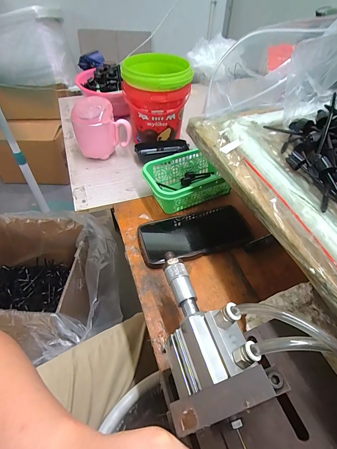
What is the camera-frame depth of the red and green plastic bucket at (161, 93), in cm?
53.5
